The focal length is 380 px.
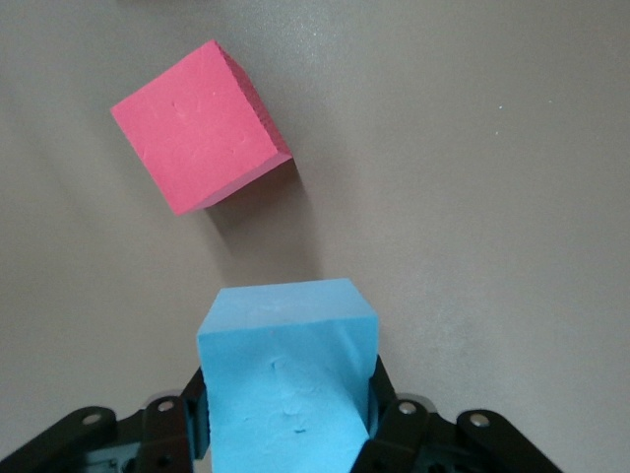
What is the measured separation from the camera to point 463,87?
22.8 centimetres

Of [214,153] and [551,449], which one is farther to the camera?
[551,449]

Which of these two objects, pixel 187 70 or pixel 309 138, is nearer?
pixel 187 70

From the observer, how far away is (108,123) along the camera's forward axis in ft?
0.799

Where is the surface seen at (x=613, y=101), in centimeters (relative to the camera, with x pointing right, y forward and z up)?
(17.5, 22.5, 8.3)

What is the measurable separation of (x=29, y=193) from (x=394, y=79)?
0.251 m

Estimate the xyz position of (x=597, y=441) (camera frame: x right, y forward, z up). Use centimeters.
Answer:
(19.6, 26.6, -14.1)

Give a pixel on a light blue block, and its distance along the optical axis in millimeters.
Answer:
(285, 379), 126 millimeters

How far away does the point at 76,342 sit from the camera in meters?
0.274

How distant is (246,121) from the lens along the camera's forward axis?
181mm

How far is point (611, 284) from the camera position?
245 millimetres

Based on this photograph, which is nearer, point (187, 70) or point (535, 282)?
point (187, 70)

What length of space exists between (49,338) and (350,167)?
0.812 ft

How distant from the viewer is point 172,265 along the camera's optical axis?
25.9 centimetres

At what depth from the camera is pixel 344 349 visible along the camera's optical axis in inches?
5.02

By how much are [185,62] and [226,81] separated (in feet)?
0.070

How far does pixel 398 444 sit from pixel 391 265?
166mm

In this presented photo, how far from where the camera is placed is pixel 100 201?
9.97 inches
